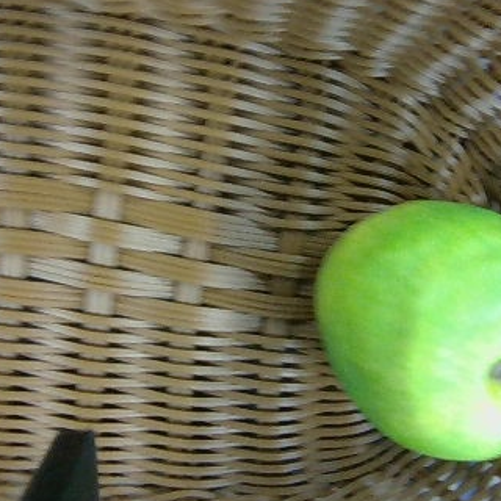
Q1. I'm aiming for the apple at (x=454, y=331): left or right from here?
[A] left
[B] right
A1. [B] right

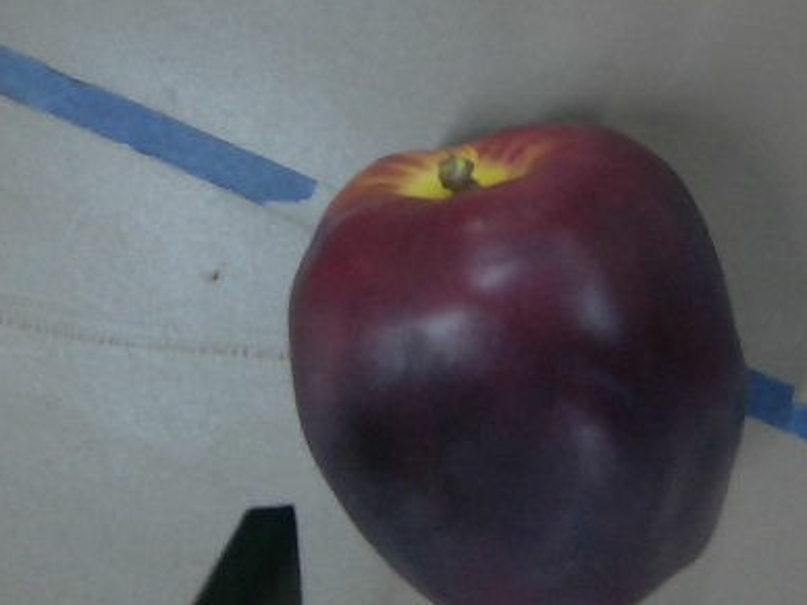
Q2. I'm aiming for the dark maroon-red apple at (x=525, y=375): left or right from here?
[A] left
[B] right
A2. [A] left

